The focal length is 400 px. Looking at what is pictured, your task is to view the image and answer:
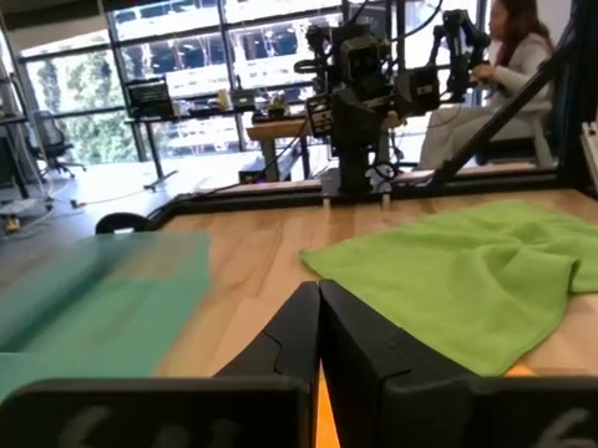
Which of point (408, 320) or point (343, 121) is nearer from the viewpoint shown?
point (408, 320)

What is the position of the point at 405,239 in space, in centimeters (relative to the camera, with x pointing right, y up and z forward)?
(14.0, -2.1, 54.4)

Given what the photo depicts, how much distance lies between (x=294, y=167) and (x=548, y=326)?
2.14m

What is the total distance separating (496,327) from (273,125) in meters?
1.77

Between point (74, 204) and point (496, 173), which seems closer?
point (496, 173)

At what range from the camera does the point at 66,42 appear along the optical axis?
3.71 meters

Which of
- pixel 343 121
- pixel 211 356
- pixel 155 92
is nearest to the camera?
pixel 211 356

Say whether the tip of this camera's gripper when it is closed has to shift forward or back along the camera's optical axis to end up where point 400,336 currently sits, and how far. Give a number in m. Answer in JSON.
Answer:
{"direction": "back", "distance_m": 0.038}

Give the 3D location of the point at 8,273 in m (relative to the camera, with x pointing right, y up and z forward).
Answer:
(-1.825, -0.309, 2.409)

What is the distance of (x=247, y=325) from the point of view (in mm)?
398

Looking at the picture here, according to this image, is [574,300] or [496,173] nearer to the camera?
[574,300]

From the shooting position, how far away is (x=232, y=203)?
0.75 meters

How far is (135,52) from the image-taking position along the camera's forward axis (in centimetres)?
369.7

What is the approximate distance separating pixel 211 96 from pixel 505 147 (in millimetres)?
2563

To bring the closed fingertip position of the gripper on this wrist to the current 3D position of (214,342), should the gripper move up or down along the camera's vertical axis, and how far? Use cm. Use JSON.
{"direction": "down", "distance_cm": 9.3}

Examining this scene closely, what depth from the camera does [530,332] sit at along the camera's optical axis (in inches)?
13.60

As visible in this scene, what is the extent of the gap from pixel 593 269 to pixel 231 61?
3.64 metres

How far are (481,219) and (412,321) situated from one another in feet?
0.89

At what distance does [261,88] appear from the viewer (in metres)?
3.51

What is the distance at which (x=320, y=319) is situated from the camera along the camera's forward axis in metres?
0.08

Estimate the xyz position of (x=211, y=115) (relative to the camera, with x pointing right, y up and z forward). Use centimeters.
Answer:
(-73.2, 90.1, 331.2)

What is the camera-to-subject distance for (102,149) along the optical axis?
13.141 ft

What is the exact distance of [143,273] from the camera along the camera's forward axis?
52.4 centimetres

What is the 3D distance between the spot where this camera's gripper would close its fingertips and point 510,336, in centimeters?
29.8

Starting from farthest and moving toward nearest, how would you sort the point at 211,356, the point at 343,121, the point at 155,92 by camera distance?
1. the point at 155,92
2. the point at 343,121
3. the point at 211,356

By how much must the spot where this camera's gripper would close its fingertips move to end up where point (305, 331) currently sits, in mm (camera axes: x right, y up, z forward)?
(-3, 0, -36)

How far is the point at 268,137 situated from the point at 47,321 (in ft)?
5.51
